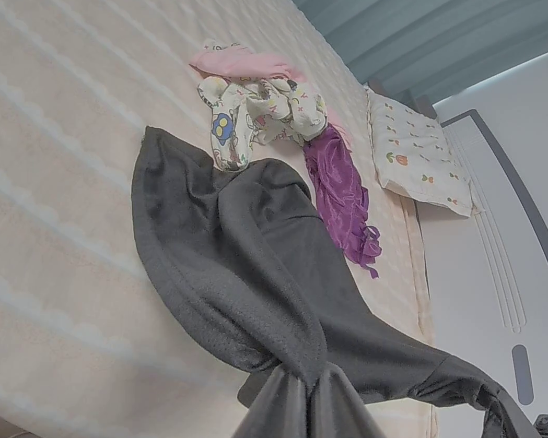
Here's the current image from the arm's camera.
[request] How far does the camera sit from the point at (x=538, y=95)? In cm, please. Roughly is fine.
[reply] 87
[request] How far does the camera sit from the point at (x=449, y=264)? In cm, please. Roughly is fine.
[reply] 78
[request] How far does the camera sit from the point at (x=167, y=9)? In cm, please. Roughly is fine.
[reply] 41
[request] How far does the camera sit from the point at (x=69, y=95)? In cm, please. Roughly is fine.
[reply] 25
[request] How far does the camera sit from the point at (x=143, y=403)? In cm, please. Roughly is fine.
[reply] 21
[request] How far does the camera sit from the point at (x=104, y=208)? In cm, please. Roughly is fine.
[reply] 25
